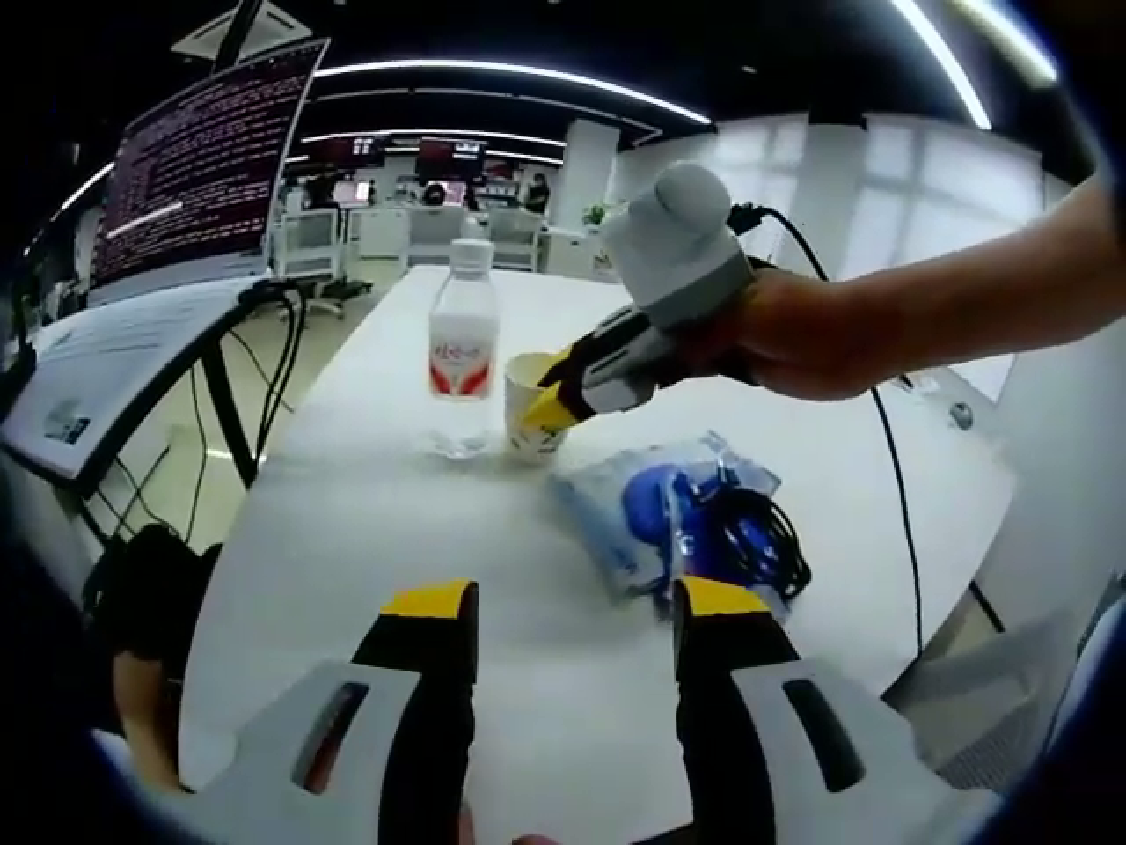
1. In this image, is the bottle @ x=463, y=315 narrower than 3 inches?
yes
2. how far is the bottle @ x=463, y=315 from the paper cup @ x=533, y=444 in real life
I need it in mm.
120 millimetres
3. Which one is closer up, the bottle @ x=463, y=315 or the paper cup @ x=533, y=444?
the bottle
